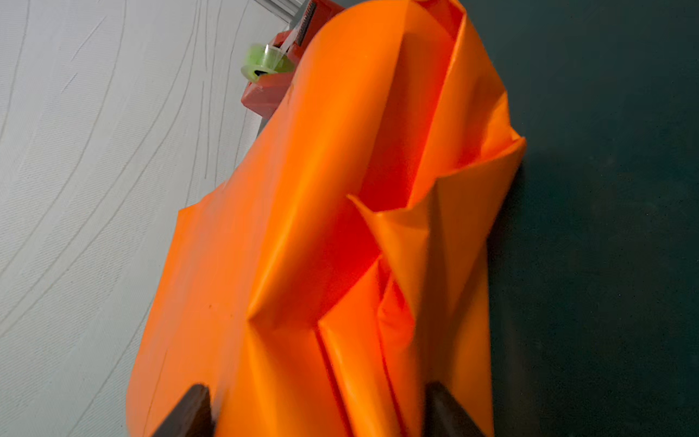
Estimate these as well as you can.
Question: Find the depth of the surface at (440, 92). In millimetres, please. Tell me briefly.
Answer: The depth is 98 mm.

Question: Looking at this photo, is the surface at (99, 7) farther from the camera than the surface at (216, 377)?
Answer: Yes.

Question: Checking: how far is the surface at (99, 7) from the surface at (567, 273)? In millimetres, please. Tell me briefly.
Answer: It's about 678 mm.

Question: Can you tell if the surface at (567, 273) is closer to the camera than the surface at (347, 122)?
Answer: No.

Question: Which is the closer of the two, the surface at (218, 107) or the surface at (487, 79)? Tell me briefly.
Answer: Should be the surface at (487, 79).

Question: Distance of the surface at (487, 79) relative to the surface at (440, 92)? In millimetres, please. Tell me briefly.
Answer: Somewhere around 22 mm.

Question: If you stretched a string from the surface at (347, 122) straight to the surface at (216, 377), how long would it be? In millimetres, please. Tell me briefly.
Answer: 66 mm or so.

